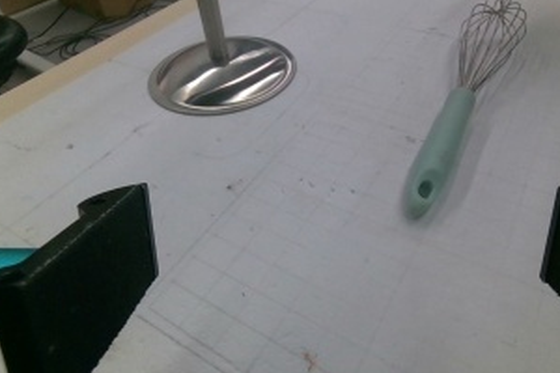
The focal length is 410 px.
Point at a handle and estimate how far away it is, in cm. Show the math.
Position in the image: (432, 165)
Endpoints: (424, 145), (454, 160)
Size in pixels = √((454 - 424)² + (160 - 145)²) = 34 px
Physical size ≈ 2.3 cm
Depth = focal length × physical size / size in pixels = 410 × 2.3 / 34 = 27.7 cm
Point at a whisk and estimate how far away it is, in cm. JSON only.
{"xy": [493, 27], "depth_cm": 45.5}
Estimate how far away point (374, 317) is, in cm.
22.2
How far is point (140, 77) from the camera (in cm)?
41.7
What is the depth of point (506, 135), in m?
0.324
